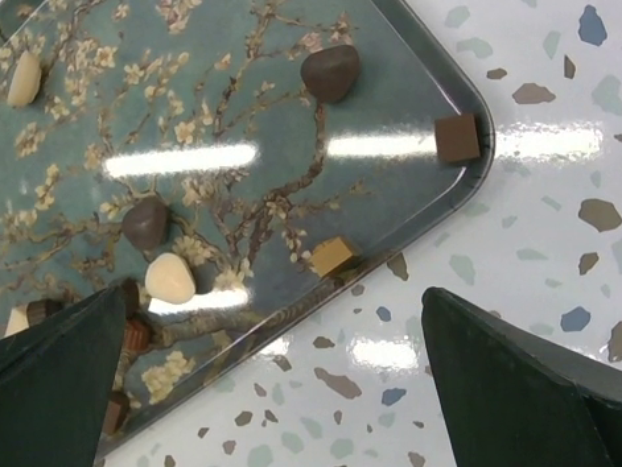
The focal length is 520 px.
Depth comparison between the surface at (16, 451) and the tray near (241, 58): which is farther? tray near (241, 58)
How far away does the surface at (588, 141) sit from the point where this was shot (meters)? 0.28
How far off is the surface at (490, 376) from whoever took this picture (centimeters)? 10
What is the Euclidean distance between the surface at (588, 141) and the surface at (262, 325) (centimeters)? 21
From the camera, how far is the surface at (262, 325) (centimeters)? 33
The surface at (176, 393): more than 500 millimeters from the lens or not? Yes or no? No
